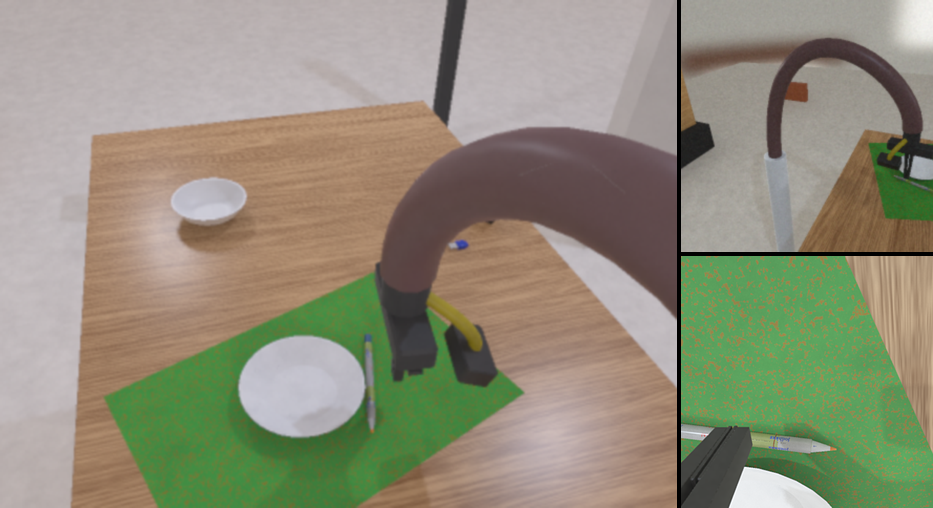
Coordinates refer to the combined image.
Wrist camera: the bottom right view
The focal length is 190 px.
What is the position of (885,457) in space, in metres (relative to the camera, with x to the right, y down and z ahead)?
(0.059, 0.056, 0.134)

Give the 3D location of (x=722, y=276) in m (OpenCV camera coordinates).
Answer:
(-0.046, -0.057, 0.103)

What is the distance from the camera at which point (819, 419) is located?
0.129 m

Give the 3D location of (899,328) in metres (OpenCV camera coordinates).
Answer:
(0.053, -0.030, 0.103)

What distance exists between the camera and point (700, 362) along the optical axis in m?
0.123

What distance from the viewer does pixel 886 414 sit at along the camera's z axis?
0.400 ft

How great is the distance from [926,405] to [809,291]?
101mm

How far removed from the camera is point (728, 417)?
0.444ft

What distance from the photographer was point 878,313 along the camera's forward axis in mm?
101

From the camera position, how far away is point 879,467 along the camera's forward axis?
13.8cm

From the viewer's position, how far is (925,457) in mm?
131

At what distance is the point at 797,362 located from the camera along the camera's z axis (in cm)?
11.6

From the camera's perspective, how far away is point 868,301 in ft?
0.327

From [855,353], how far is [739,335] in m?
0.070
